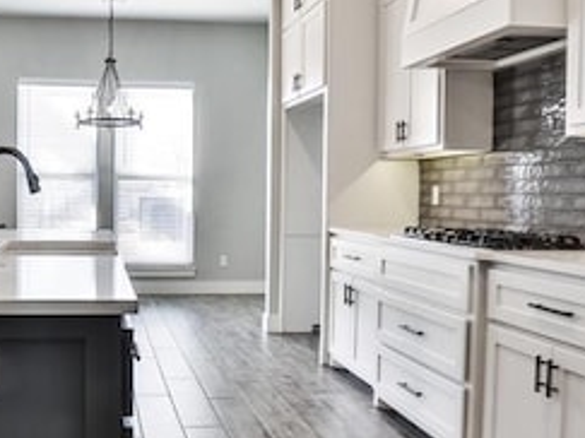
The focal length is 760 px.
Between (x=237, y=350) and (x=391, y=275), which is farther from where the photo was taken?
(x=237, y=350)

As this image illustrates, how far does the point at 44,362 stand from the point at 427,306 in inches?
89.2

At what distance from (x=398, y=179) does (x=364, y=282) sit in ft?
3.13

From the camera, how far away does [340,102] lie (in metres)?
4.77

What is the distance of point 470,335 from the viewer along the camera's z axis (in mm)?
3163

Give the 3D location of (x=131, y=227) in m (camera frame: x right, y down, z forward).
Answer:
(-1.69, 0.09, 7.80)

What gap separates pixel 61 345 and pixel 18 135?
257 inches

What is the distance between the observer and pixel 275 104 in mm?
5892

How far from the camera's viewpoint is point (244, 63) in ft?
26.5

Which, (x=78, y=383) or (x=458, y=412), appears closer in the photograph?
(x=78, y=383)

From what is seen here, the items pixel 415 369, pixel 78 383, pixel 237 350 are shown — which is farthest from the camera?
pixel 237 350

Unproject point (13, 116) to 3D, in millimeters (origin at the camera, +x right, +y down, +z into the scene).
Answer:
(-2862, -1054, 7471)

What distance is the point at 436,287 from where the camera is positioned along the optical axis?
11.1 feet

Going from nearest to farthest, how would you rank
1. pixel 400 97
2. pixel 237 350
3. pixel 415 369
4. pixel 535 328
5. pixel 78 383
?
pixel 78 383 < pixel 535 328 < pixel 415 369 < pixel 400 97 < pixel 237 350

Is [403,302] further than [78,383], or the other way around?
[403,302]

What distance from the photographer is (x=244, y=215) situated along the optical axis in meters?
8.11

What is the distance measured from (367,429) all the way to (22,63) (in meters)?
5.52

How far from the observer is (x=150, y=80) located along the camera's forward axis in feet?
25.5

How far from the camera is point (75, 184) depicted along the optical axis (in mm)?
7593

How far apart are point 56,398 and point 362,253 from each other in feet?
9.52

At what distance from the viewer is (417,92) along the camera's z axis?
14.0ft

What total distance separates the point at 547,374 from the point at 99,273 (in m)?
1.56

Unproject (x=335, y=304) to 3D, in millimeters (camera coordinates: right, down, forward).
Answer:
(235, 513, 4701)
